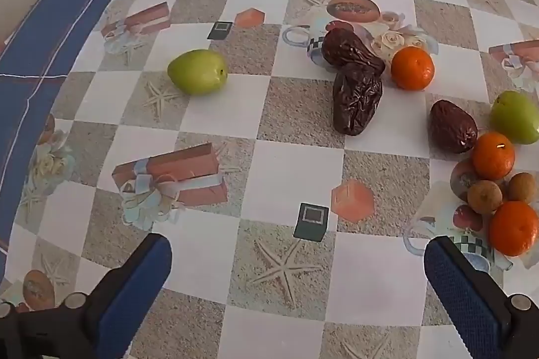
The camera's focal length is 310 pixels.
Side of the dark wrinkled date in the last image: right.
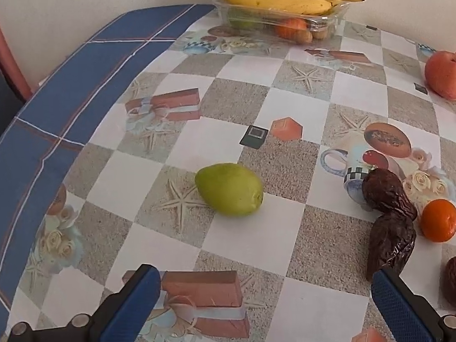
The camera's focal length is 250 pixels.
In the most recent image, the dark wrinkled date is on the right.
